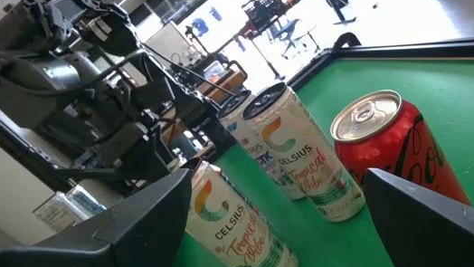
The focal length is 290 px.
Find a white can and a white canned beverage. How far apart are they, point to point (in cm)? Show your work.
White can: at (227, 226), depth: about 24.9 cm
White canned beverage: at (278, 118), depth: about 27.0 cm
Gap across the image: about 10.3 cm
Depth gap = 27.0 - 24.9 = 2.1 cm
Distance = sqrt(gap across the image^2 + depth gap^2) = sqrt(10.3^2 + 2.1^2) = 10.5 cm
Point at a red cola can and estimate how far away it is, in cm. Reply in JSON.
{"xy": [382, 135], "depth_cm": 19.2}
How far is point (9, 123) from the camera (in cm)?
67.5
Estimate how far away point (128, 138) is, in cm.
32.0
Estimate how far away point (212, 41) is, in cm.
365.9
